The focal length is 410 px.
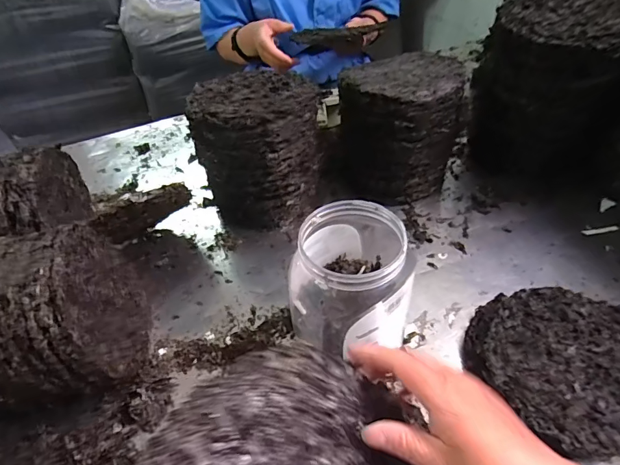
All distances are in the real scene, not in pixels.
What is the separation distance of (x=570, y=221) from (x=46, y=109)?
6.919ft

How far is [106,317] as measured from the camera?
19.93 inches

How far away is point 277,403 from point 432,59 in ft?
2.160

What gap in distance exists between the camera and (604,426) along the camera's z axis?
0.428 metres

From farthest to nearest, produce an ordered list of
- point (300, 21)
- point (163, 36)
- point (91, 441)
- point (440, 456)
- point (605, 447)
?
point (163, 36) → point (300, 21) → point (91, 441) → point (605, 447) → point (440, 456)

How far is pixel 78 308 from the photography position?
1.504ft

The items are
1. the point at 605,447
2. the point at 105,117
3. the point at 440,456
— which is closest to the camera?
the point at 440,456

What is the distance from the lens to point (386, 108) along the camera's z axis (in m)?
0.641

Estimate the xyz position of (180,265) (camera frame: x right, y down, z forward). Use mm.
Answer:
(-225, 58, 702)

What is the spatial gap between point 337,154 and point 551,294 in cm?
48.1

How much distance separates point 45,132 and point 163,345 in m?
1.823

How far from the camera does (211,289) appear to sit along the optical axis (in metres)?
0.653

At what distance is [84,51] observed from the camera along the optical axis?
1766mm

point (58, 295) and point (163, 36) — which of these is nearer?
point (58, 295)

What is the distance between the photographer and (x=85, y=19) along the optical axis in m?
1.681

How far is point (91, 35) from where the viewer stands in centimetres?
172.9

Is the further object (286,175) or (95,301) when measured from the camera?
(286,175)

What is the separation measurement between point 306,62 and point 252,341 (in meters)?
0.762

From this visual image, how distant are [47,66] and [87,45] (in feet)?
0.661

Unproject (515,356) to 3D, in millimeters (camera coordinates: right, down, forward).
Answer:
(241, 146, 488)

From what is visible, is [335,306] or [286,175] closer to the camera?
[335,306]

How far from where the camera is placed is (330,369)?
0.300 meters

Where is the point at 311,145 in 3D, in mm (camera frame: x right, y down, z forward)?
(2, -146, 684)
